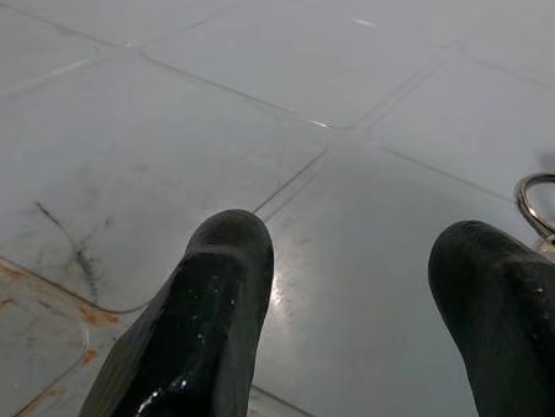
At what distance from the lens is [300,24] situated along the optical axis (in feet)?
0.873

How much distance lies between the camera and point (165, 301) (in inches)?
2.78

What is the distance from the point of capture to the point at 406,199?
0.565 feet

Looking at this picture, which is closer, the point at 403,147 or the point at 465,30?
the point at 403,147

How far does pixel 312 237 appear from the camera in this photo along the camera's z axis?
0.502ft

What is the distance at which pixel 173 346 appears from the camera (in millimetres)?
64

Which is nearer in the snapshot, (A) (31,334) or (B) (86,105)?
(A) (31,334)

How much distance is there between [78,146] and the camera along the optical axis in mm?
170

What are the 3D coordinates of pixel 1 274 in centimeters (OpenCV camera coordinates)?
(-6.9, 1.6, 13.0)

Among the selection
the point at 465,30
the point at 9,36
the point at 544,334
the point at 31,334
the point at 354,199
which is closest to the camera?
the point at 544,334

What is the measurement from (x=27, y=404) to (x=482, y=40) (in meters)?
0.289

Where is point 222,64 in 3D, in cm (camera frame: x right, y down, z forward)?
(-2.4, -6.4, 22.2)

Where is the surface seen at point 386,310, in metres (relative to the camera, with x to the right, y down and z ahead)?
(0.030, 0.028, 0.136)

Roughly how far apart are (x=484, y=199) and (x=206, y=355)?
5.66 inches

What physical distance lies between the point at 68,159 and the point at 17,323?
61 mm

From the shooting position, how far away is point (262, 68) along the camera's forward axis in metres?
0.225

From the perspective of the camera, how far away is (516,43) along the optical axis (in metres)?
0.291

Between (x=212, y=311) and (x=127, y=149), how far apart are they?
0.382ft

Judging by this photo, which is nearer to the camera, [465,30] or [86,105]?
[86,105]

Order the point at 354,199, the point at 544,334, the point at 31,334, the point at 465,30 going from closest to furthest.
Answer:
1. the point at 544,334
2. the point at 31,334
3. the point at 354,199
4. the point at 465,30

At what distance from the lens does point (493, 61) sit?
0.268 metres

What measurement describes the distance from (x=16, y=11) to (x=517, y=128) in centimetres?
23.2

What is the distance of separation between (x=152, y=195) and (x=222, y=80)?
0.076 meters
